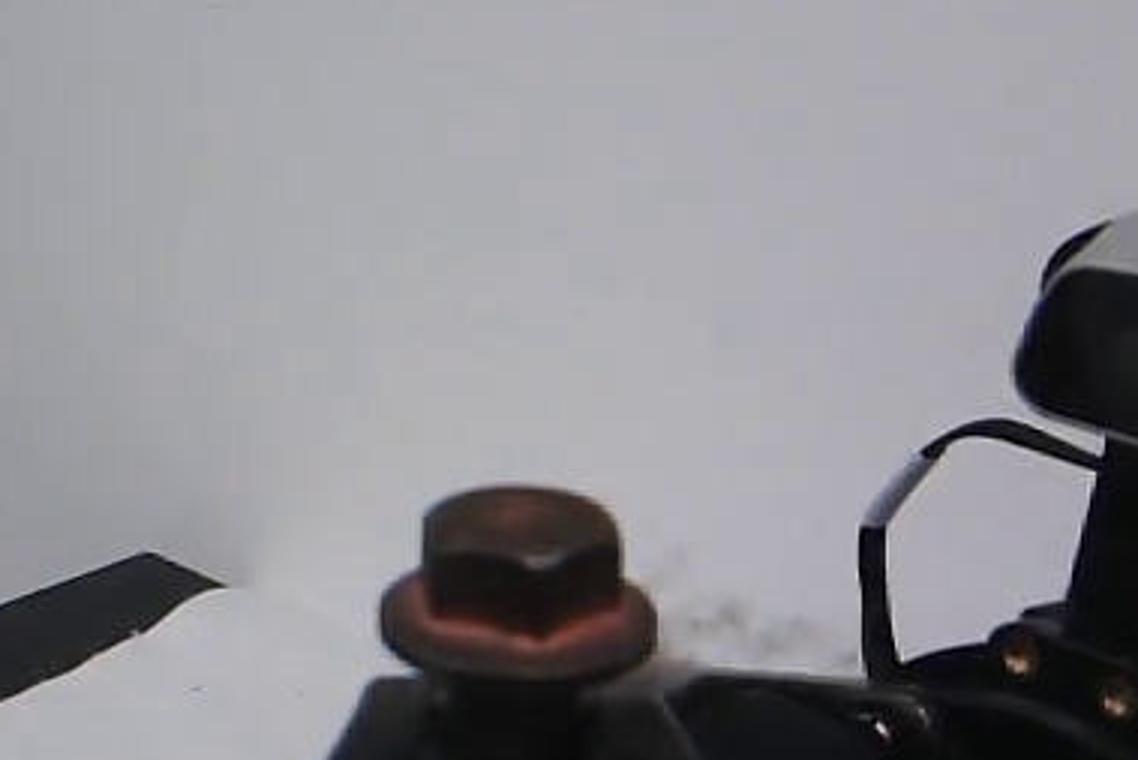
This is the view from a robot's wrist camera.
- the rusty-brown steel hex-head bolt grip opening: 1.9 centimetres
